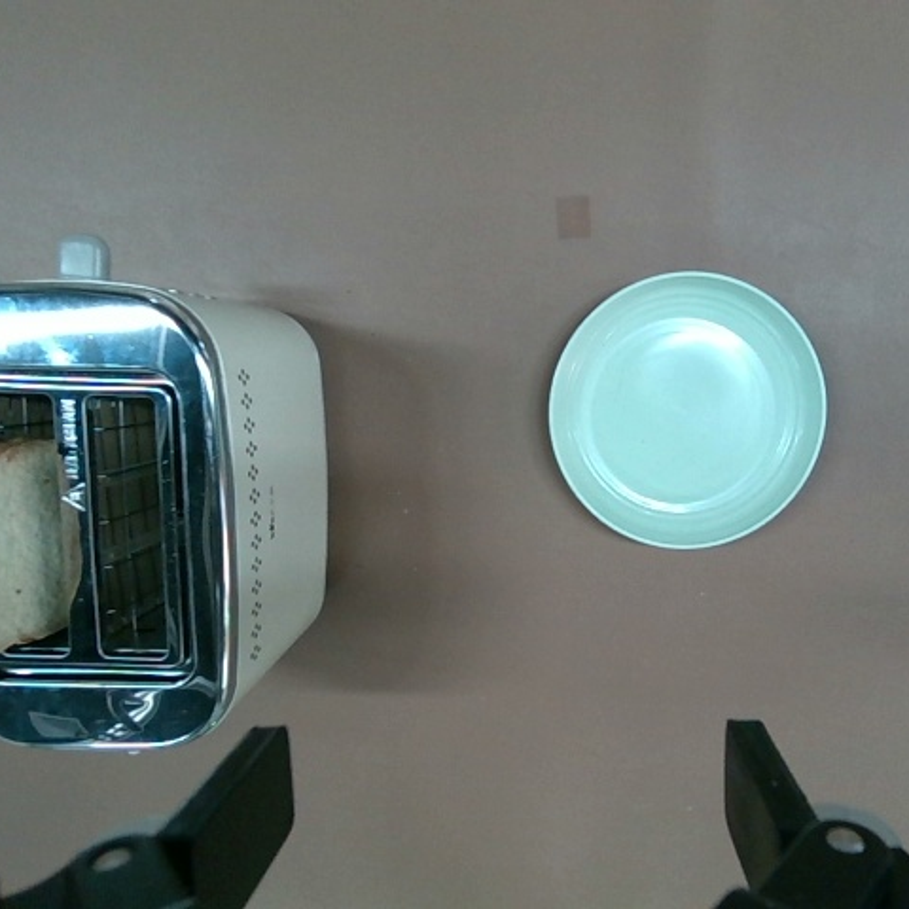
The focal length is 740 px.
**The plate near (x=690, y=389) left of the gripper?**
no

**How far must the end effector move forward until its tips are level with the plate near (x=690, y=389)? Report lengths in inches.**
approximately 15.2 inches

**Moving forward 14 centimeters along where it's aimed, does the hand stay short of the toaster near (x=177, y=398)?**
yes

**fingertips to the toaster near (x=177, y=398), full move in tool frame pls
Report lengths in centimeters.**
18.2 centimeters left / 7.6 centimeters up / 21.0 centimeters forward

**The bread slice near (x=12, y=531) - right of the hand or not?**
no

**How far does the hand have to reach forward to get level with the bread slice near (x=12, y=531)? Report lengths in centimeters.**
approximately 20.0 centimeters

